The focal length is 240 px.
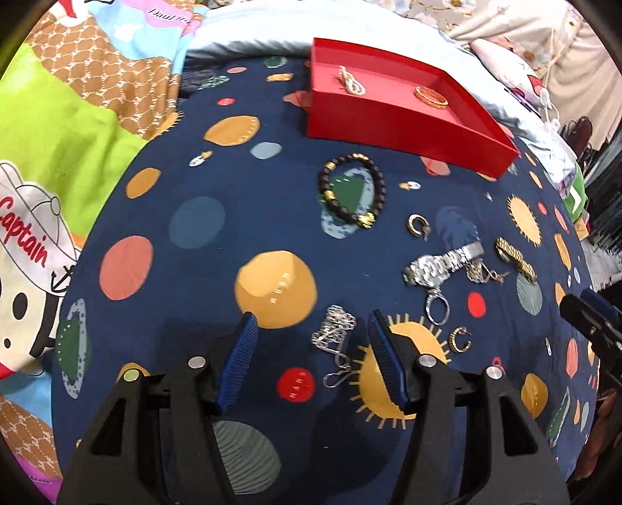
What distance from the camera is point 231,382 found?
7.2cm

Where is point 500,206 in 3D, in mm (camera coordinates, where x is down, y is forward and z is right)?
(-51, 198, 208)

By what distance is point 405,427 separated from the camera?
4.09 inches

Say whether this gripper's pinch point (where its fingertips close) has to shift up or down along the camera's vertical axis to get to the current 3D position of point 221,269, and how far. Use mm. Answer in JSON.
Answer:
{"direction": "up", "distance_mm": 25}

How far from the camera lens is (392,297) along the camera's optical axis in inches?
5.57

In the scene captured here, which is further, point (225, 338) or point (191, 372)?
point (225, 338)

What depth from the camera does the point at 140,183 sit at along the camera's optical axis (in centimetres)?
15.9

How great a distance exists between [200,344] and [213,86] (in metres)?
0.32

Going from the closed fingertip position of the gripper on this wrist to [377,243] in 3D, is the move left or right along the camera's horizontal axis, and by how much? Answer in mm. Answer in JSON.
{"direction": "right", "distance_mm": 45}

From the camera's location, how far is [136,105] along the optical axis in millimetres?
215

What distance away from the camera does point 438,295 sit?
0.470 feet

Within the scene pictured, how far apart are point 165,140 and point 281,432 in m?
0.26

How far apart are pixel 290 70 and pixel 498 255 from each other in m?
0.36

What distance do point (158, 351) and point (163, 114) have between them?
0.29 metres

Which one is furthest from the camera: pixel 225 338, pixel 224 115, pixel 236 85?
pixel 236 85

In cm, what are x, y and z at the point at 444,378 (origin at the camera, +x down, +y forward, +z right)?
(4.2, 6.2, 4.4)

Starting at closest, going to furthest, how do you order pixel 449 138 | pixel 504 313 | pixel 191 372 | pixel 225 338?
pixel 191 372
pixel 225 338
pixel 504 313
pixel 449 138

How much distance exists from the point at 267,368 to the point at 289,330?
0.078 feet

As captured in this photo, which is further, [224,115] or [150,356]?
[224,115]

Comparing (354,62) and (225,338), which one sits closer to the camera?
(225,338)

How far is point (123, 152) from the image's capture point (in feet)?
0.66

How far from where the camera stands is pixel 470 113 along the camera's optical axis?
9.81 inches

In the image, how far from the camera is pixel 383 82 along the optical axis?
0.960ft

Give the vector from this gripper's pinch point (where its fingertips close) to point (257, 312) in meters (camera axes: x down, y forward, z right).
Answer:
(-0.002, -0.003, -0.029)

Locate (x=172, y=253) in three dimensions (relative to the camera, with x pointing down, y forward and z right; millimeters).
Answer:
(1, 136, -90)

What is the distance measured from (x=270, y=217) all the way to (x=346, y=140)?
0.350ft

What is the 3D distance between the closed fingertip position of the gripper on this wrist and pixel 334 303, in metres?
0.01
